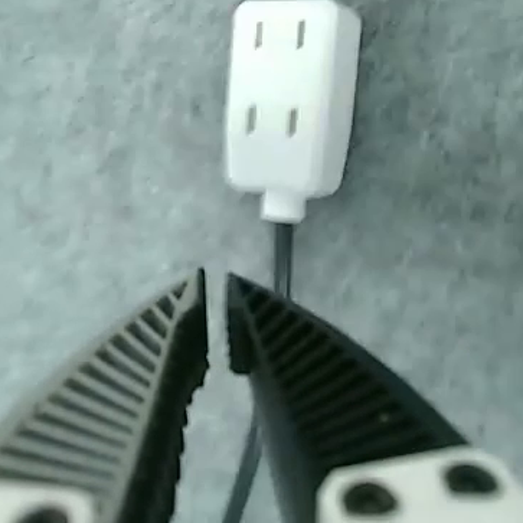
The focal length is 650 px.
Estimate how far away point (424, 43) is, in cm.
17.6
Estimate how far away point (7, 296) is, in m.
0.26
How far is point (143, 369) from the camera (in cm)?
9.7
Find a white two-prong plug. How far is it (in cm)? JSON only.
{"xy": [294, 46], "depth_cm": 17.7}
